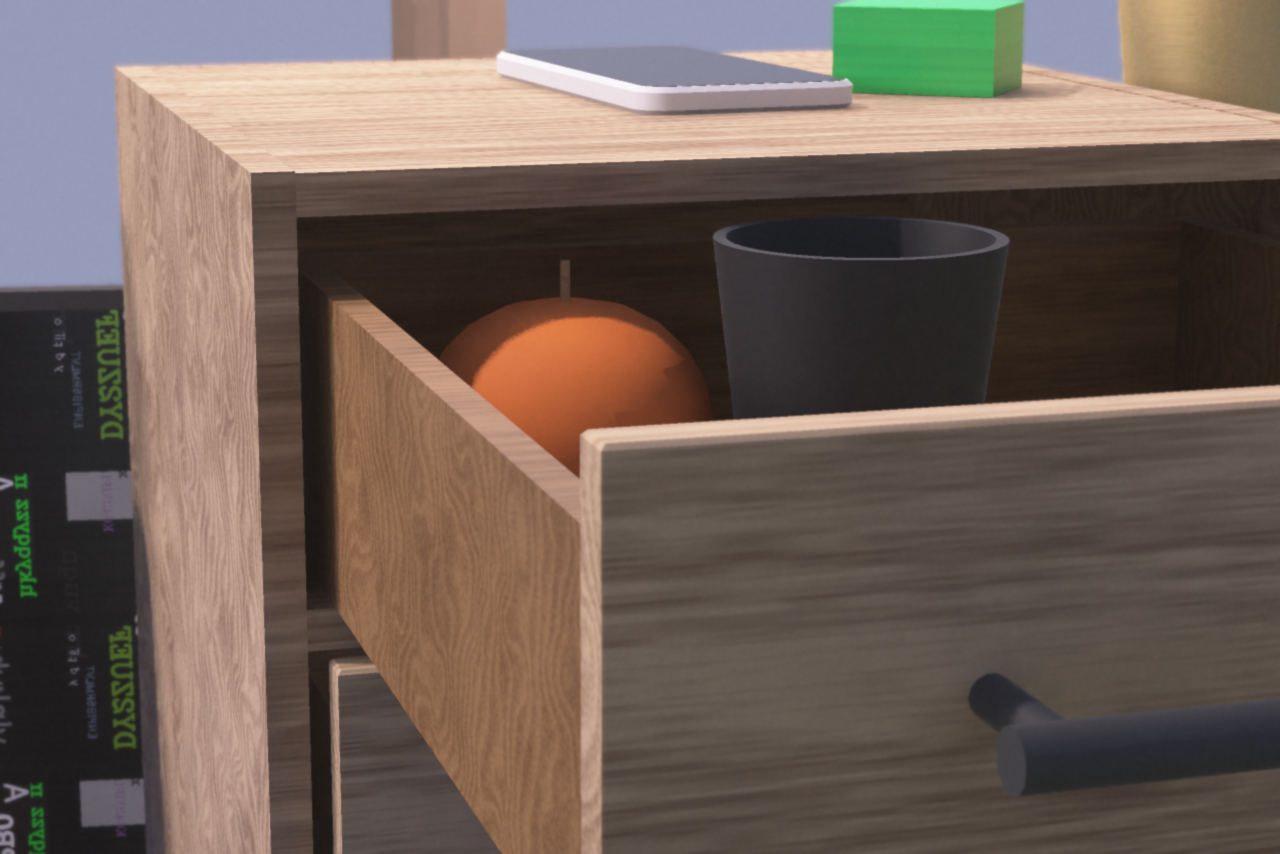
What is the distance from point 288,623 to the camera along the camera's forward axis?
0.658m

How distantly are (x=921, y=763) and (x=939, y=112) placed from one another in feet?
1.203

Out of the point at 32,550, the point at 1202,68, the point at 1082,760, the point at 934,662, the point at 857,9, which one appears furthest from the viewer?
the point at 32,550

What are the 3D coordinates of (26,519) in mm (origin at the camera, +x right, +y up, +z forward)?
(-256, -39, 1128)

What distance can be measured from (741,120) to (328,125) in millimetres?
114

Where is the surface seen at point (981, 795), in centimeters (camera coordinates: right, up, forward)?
(5.6, -6.1, 44.4)

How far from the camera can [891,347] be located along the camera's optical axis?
24.49 inches

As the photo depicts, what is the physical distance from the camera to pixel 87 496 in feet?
3.704

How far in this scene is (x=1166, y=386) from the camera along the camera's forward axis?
78.2cm

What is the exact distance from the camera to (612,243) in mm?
727

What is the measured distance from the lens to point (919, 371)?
0.626 metres

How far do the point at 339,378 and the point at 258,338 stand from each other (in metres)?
0.022

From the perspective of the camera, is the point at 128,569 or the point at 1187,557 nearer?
the point at 1187,557

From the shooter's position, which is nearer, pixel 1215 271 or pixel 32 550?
pixel 1215 271

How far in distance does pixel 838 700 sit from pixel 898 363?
0.663ft

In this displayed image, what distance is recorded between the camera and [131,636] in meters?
1.144

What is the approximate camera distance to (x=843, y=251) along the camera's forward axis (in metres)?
0.682
